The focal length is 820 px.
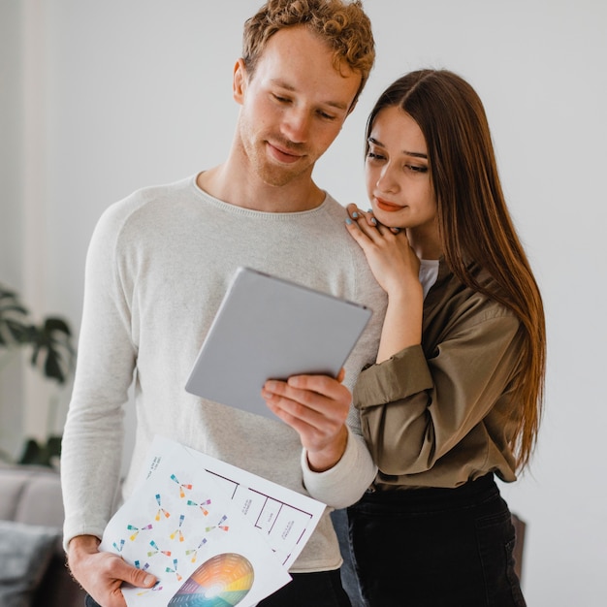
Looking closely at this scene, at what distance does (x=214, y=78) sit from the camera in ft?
9.50

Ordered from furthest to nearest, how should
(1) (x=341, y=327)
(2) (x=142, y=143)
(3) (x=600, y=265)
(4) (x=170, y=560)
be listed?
(2) (x=142, y=143)
(3) (x=600, y=265)
(4) (x=170, y=560)
(1) (x=341, y=327)

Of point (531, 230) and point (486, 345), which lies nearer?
point (486, 345)

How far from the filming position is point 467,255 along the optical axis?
141cm

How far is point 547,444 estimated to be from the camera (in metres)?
2.45

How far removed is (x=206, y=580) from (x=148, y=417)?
0.26m

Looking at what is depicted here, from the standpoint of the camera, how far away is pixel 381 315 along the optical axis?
4.38ft

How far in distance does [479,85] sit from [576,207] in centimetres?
46

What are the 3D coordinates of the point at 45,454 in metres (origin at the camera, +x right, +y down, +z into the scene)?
(-0.92, 0.54, 2.90)

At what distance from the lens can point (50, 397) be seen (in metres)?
3.33

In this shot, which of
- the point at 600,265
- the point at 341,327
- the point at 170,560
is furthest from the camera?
the point at 600,265

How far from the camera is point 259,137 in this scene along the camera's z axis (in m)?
1.22

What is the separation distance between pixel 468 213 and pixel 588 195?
108 cm

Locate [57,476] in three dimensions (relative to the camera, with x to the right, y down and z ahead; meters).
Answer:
(-0.72, 0.51, 2.38)

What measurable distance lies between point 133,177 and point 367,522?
2.03m

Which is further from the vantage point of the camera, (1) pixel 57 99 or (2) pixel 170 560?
(1) pixel 57 99

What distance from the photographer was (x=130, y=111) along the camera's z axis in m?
3.06

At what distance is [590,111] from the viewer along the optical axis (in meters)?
2.31

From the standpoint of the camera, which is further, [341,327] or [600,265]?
[600,265]

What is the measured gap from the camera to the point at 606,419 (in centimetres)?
237

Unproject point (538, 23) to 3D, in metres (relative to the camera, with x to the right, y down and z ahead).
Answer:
(0.68, -0.80, 2.34)

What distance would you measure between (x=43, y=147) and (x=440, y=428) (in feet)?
7.97

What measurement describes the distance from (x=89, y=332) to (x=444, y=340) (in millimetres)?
587
